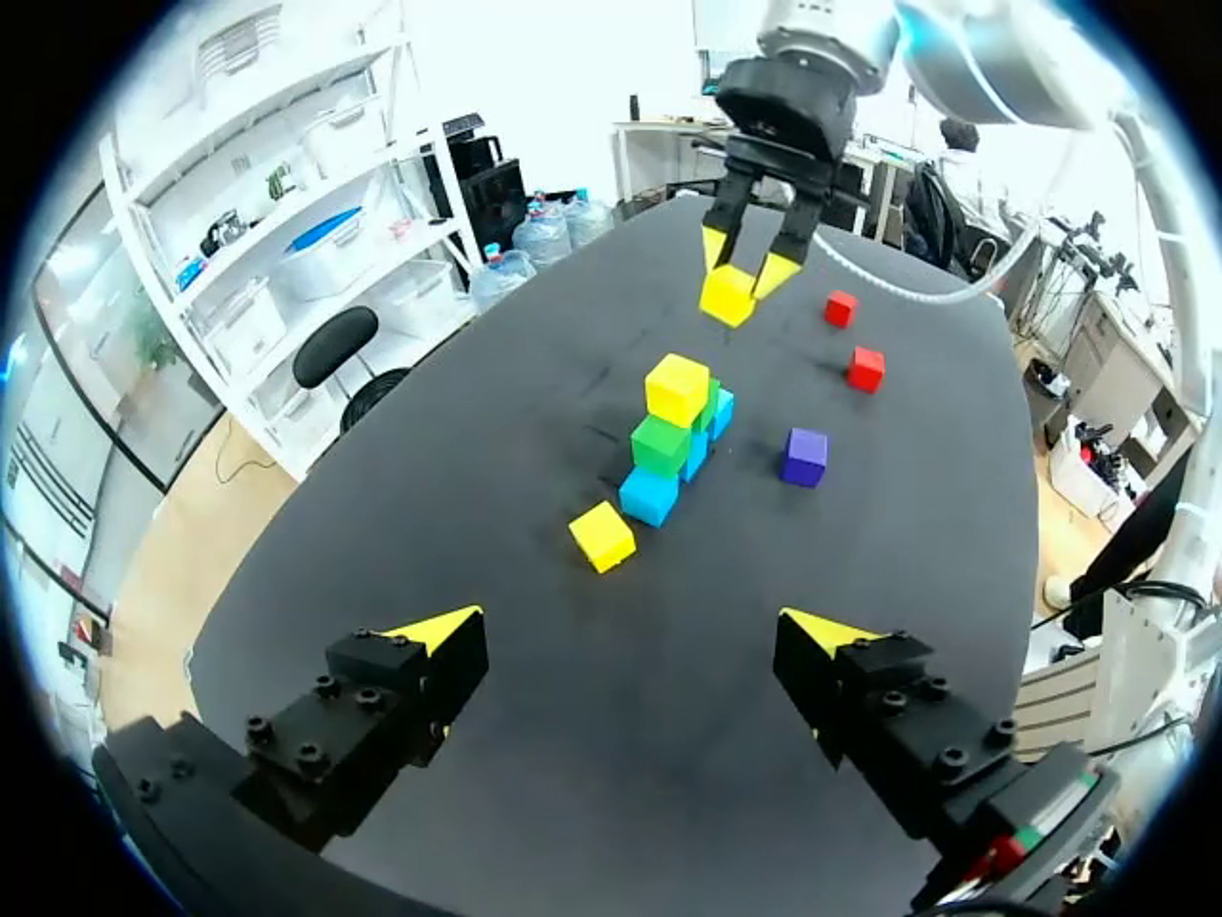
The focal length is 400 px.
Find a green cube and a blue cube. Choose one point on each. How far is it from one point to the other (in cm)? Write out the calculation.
Green cube: at (659, 444), depth ≈ 25.0 cm
Blue cube: at (646, 495), depth ≈ 26.3 cm
Gap in the image plane ≈ 3.4 cm
Depth gap = 26.3 - 25.0 = 1.3 cm
Distance = √(gap in the image plane² + depth gap²) = √(3.4² + 1.3²) = 3.6 cm
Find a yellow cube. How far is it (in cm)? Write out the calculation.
Position in the image: (604, 535)
Opposite edges: (588, 513), (620, 560)
Span in pixels = √((620 - 588)² + (560 - 513)²) = 57 px
Actual span ≈ 3.7 cm
Distance = focal length × actual span / span in pixels = 400 × 3.7 / 57 = 26.0 cm
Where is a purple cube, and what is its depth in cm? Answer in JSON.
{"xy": [804, 463], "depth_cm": 27.2}
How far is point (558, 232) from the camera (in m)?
1.601
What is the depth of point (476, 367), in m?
0.408
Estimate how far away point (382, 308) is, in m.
1.397
